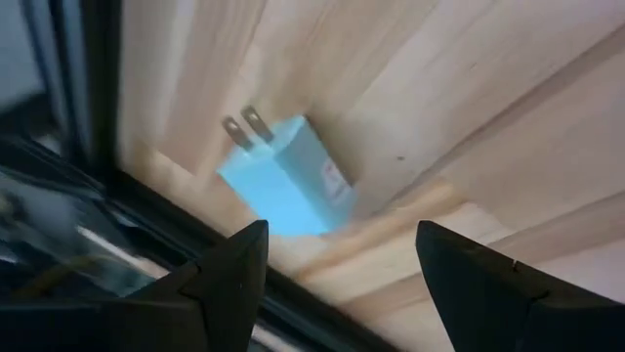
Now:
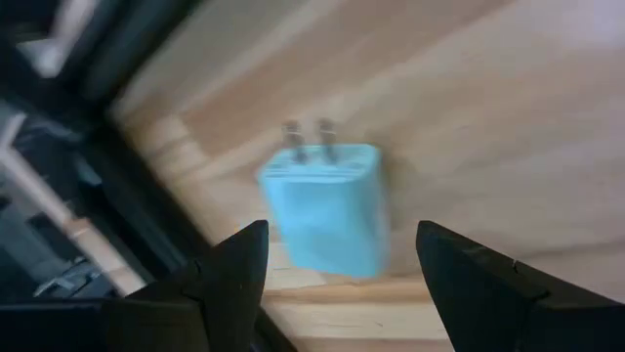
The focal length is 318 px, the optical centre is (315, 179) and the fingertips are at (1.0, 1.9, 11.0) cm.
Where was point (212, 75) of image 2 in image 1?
[157, 105]
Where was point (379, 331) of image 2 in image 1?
[392, 273]
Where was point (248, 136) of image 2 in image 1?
[206, 142]
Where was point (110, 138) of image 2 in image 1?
[128, 187]
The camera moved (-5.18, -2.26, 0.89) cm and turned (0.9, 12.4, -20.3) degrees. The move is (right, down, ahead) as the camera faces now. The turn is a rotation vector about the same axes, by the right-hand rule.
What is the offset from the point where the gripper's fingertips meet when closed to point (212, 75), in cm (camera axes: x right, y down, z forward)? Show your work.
In image 1: (157, 105)
Lens distortion: small
Without the rotation = (157, 105) rotated by (-0.9, -12.4, 20.3) degrees = (104, 31)
Parallax in x = 104 − 212 = -108 px
Pixels from centre = 104 − 315 = -211 px
Depth = (focal length × move right − pixels from centre × move ahead) / parallax = (318 × (-5.18) − (-211) × 0.89) / (-108) = (-1647.24 − (-187.79)) / (-108) = -1459.45 / (-108) = 13.5 cm
Right of the camera = (x − centre x) × depth / focal length = (212 − 315) × 13.5 / 318 = -4.4 cm
Down from the camera = (y − centre y) × depth / focal length = (75 − 179) × 13.5 / 318 = -4.4 cm
From the fingertips = (right, down, depth) − fingertips = (-4.4, -4.4, 13.5) − (1.0, 1.9, 11.0) = (-5.4, -6.3, 2.5) cm
Is that point where the fingertips would close? no
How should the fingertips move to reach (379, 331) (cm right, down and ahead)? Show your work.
In image 1: (392, 273)
Lens distortion: small
Without the rotation = (392, 273) rotated by (-0.9, -12.4, 20.3) degrees = (286, 285)
Parallax in x = 286 − 379 = -93 px
Pixels from centre = 286 − 315 = -29 px
Depth = (focal length × move right − pixels from centre × move ahead) / parallax = (318 × (-5.18) − (-29) × 0.89) / (-93) = (-1647.24 − (-25.81)) / (-93) = -1621.43 / (-93) = 17.4 cm
Right of the camera = (x − centre x) × depth / focal length = (379 − 315) × 17.4 / 318 = 3.5 cm
Down from the camera = (y − centre y) × depth / focal length = (331 − 179) × 17.4 / 318 = 8.3 cm
From the fingertips = (right, down, depth) − fingertips = (3.5, 8.3, 17.4) − (1.0, 1.9, 11.0) = (2.5, 6.4, 6.4) cm
Is that point where the fingertips would close? no
